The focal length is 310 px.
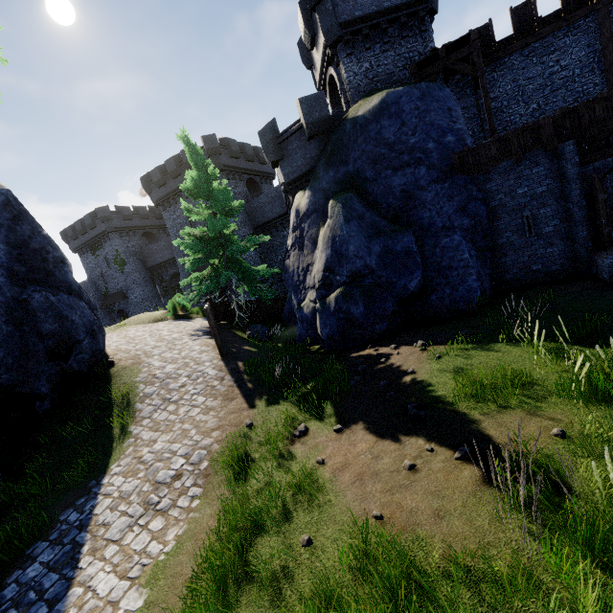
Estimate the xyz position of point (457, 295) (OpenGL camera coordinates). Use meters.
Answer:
(5.65, 0.41, -11.48)

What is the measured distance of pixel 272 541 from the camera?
4.55m

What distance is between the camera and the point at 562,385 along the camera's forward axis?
529 cm

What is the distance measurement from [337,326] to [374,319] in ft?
4.95

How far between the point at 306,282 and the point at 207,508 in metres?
10.5

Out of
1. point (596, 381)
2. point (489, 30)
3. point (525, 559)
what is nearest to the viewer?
point (525, 559)

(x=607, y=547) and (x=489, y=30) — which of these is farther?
(x=489, y=30)

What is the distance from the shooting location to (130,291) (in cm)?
4138

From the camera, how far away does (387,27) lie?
1552 cm

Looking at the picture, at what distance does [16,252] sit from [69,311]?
2.19 m

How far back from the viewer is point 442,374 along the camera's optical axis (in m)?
7.45

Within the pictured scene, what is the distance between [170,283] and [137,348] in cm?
3164

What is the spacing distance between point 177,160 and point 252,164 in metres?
7.83

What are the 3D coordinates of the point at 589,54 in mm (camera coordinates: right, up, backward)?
(13455, 11998, -14570)

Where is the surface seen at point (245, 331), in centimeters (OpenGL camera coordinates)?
(-330, -138, -1664)

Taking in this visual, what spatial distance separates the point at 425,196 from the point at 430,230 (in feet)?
4.67

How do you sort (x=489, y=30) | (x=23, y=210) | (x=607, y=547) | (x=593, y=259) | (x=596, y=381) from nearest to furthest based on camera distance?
(x=607, y=547), (x=596, y=381), (x=23, y=210), (x=593, y=259), (x=489, y=30)

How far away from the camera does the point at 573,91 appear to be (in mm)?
15148

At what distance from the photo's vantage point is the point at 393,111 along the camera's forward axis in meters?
13.4

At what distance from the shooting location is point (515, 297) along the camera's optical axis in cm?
1118

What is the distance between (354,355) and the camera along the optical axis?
10.9 metres

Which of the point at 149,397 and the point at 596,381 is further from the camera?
the point at 149,397

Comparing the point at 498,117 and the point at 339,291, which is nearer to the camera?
the point at 339,291
